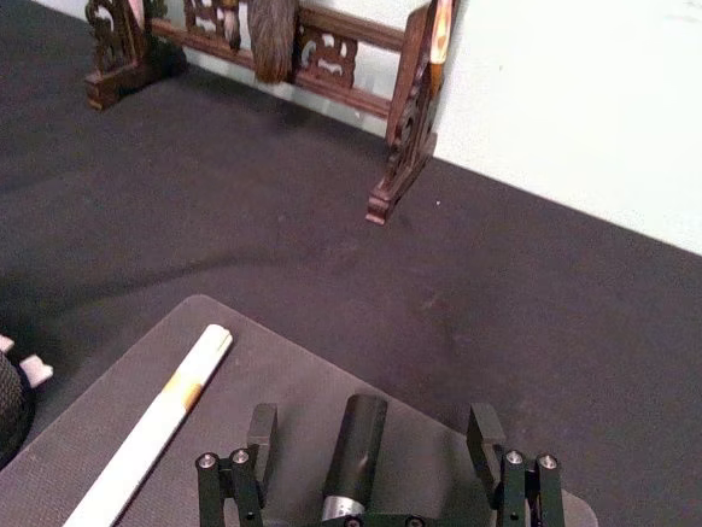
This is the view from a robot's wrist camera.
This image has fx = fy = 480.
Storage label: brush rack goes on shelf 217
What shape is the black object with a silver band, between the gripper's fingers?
It is a long, thin cylinder.

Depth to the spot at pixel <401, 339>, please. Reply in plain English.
The distance from the camera to the spot at pixel <401, 339> is 10.3 inches.

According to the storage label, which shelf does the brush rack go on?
The brush rack goes on shelf 217.

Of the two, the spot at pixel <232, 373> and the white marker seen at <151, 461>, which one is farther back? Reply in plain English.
Depth comparison of the spot at pixel <232, 373> and the white marker seen at <151, 461>: the farther is the spot at pixel <232, 373>.

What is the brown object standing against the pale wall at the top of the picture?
It is a carved wooden rack with brushes hanging from it.

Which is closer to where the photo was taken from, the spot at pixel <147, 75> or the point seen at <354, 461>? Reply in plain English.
From the camera's viewpoint, the closer of the spot at pixel <147, 75> and the point seen at <354, 461> is the point seen at <354, 461>.

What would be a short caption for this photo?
Robot gripper above a desk with a brush rack

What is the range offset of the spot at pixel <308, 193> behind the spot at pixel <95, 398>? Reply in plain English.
Seen from the camera, the spot at pixel <308, 193> lies further off than the spot at pixel <95, 398> by about 4.6 inches.

